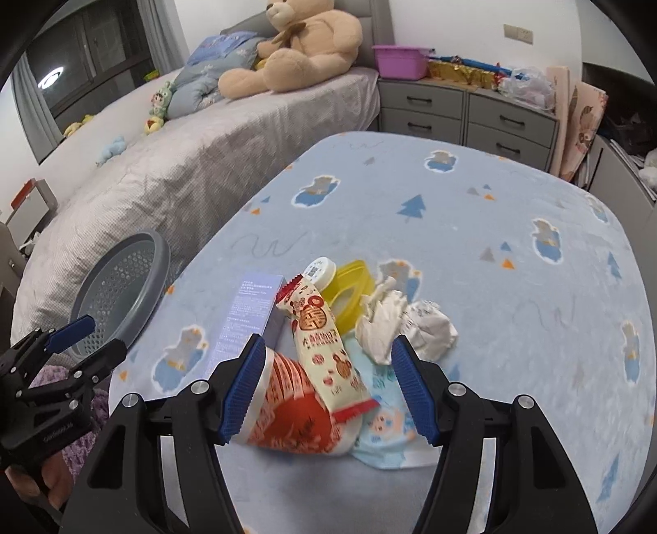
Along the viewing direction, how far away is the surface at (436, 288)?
0.233 m from the camera.
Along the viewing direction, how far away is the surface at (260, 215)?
0.352 m from the camera.
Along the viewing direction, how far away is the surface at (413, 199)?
0.324 m from the camera.
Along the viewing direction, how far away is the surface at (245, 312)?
0.213 m from the camera.
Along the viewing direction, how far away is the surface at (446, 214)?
0.295 m from the camera.
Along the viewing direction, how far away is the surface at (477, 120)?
0.877 m from the camera.
